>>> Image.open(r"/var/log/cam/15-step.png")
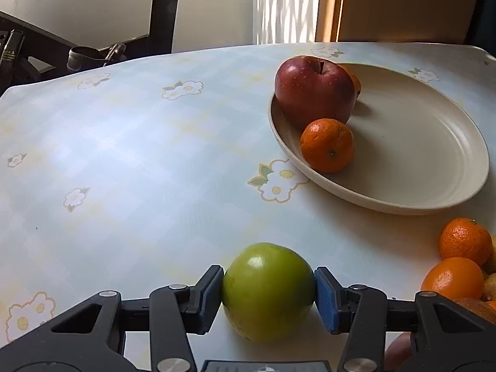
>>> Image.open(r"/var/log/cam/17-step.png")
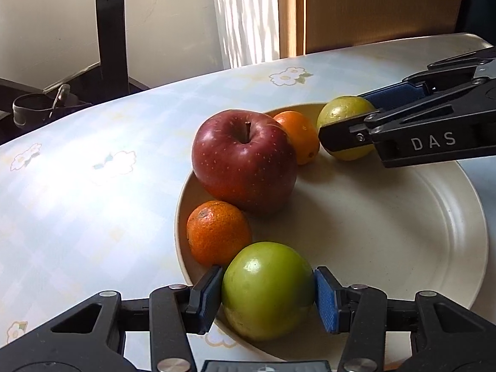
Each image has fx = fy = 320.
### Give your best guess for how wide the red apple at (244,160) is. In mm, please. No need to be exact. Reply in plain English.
The real-world width of the red apple at (244,160) is close to 62 mm.

